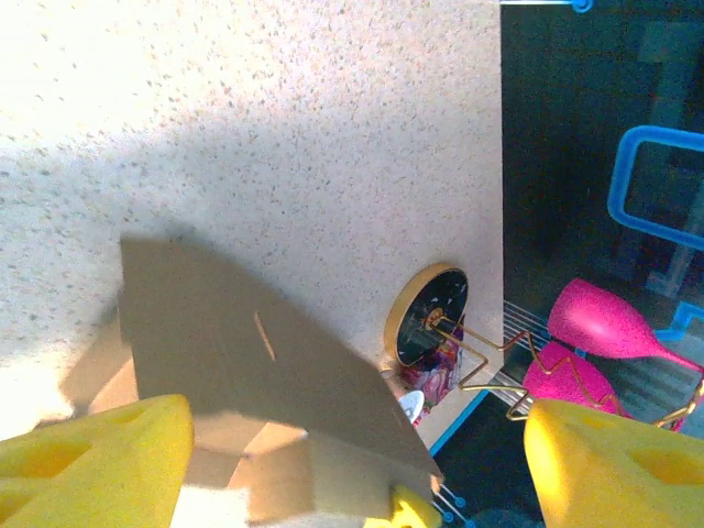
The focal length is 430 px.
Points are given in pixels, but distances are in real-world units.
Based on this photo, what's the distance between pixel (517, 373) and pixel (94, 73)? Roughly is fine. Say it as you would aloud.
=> ninety-two centimetres
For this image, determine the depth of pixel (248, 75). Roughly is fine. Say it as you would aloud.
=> thirty centimetres
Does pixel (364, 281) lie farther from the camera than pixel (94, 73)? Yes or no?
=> yes
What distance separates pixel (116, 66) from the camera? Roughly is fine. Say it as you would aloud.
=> twenty-five centimetres
